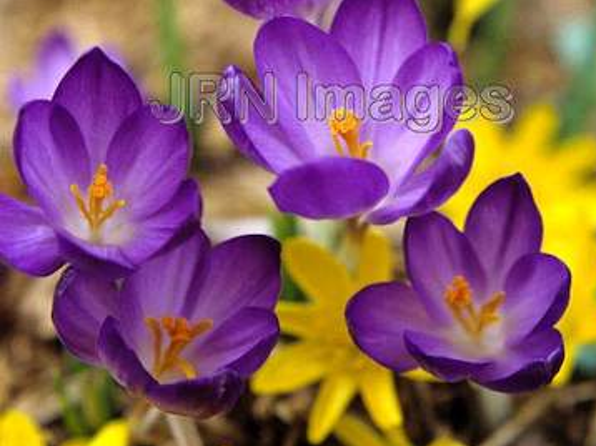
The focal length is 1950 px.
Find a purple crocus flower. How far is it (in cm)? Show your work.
Pixel: (353, 109)
Endpoints: (257, 55), (466, 172)
Span in the image = √((466 - 257)² + (172 - 55)²) = 240 px
Real span ≈ 4.6 cm
Depth = focal length · real span / span in the image = 1950 · 4.6 / 240 = 37.4 cm
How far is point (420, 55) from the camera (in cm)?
36.8
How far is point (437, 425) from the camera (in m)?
0.445
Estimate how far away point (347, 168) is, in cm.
35.0
